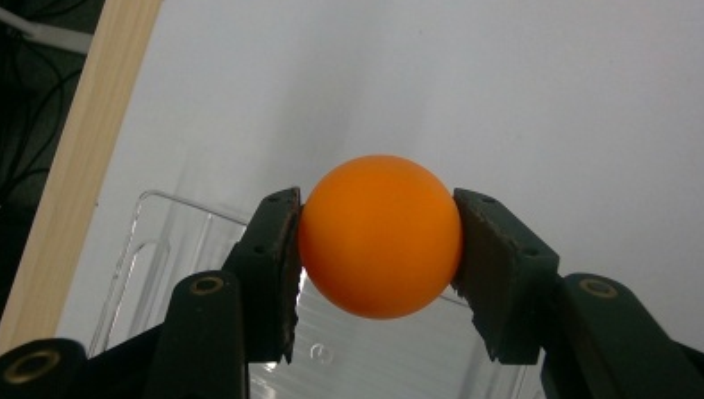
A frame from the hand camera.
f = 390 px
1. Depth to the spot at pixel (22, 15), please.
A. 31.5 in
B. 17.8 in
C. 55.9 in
C
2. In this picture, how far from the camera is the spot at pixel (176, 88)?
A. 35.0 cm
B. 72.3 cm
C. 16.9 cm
A
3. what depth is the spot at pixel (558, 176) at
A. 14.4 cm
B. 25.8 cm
B
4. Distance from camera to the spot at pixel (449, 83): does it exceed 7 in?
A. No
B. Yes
B
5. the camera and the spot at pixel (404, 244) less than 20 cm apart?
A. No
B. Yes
B
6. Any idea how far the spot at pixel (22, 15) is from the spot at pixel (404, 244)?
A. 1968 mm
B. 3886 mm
A
